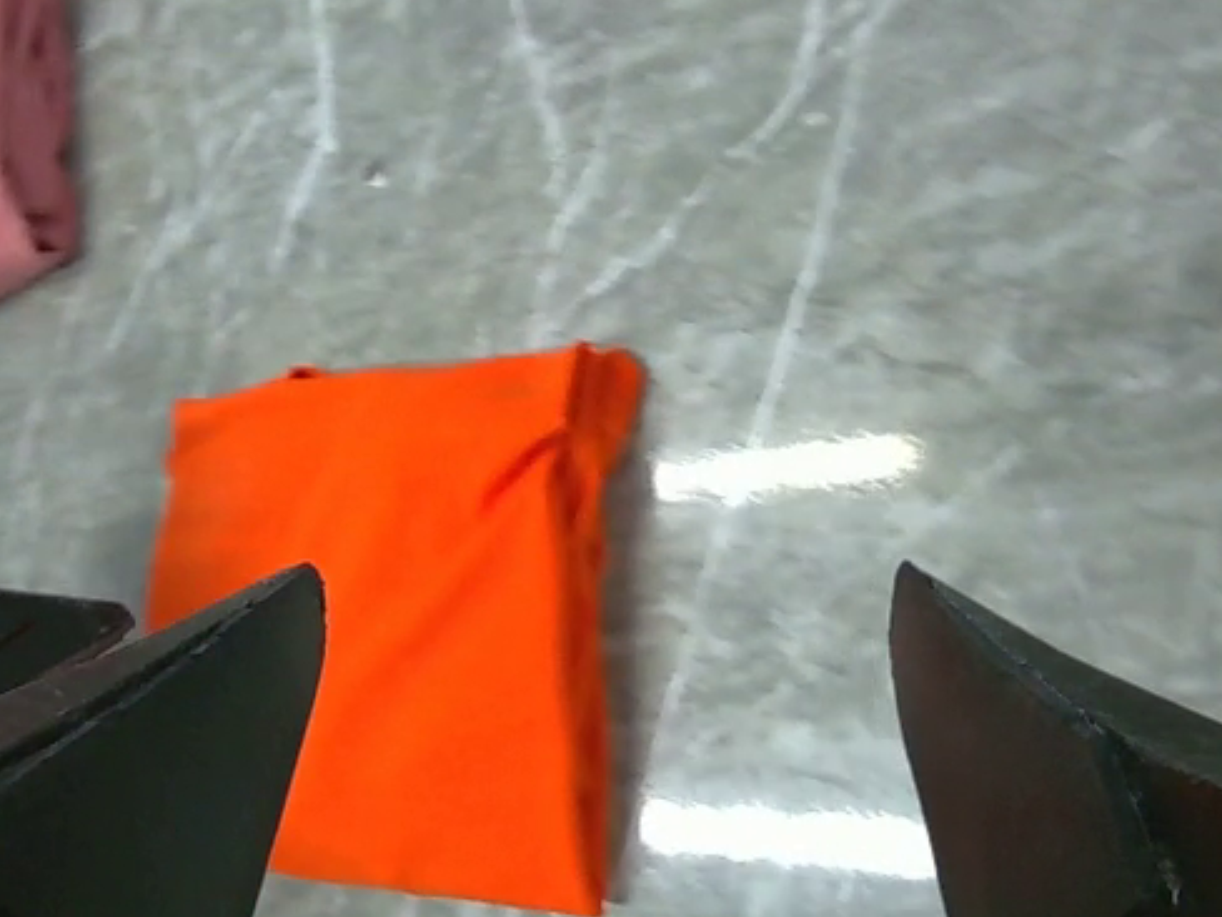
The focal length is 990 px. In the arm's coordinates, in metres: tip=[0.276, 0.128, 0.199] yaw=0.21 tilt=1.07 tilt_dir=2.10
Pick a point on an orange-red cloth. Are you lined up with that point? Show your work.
Orange-red cloth: at (434, 489)
Spot straight below the gripper: (919, 587)
Offset right in the picture ~ -0.173 m
Offset up in the picture ~ 0.036 m
Picture right, in the arm's axes = (cos(yaw), sin(yaw)) = (cos(0.21), sin(0.21)) = (0.978, 0.208)
Picture up, in the arm's axes = (-sin(yaw), cos(yaw)) = (-0.208, 0.978)
Move = offset right * picture right + offset up * picture up = -0.173 * (0.978, 0.208) + 0.036 * (-0.208, 0.978) = (-0.177, -0.001) m
New position = tip + move = (0.276, 0.128) + (-0.177, -0.001) = (0.099, 0.127) m
Distance to move = sqrt((-0.177)**2 + (-0.001)**2) = 0.177 m
Lined up (within 0.02 m)? 0.177 >= 0.02, so no
